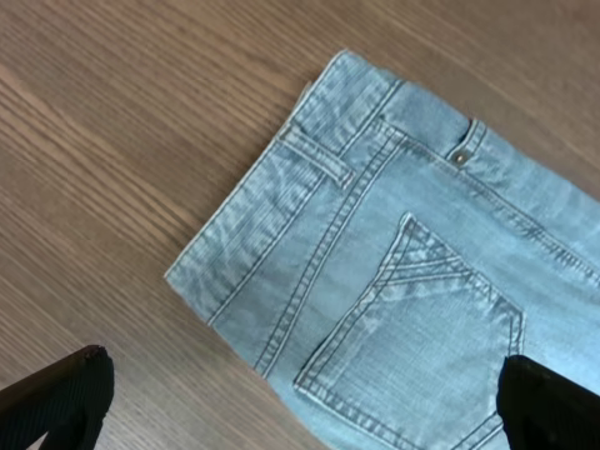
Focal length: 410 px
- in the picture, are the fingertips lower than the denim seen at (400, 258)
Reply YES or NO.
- YES
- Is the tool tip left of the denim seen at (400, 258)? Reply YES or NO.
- YES
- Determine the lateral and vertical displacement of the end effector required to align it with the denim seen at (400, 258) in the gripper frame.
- right 6.6 centimeters; down 7.6 centimeters
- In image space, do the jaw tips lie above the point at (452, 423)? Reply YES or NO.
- YES
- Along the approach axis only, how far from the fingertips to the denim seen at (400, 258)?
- 18.0 centimeters
